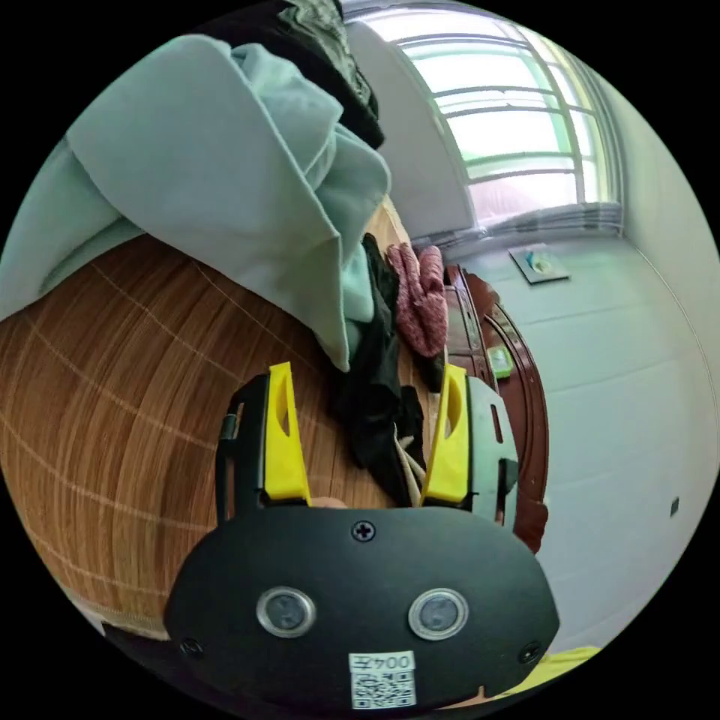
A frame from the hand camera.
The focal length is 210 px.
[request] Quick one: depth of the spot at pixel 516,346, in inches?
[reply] about 50.8 in
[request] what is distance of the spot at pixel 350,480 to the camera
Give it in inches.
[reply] about 11.7 in
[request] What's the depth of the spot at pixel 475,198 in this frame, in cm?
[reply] about 166.4 cm
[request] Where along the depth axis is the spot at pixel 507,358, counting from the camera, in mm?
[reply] about 1243 mm
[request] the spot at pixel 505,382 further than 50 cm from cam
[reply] yes
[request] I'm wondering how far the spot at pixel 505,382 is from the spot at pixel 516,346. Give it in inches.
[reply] about 12.9 in
